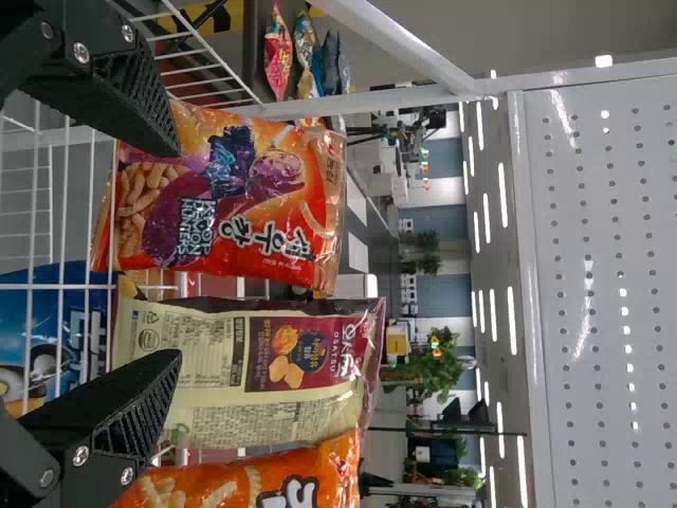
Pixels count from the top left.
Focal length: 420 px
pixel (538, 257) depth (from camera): 372 mm
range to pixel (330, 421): 389 mm
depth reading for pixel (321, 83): 1610 mm
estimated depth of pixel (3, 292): 372 mm
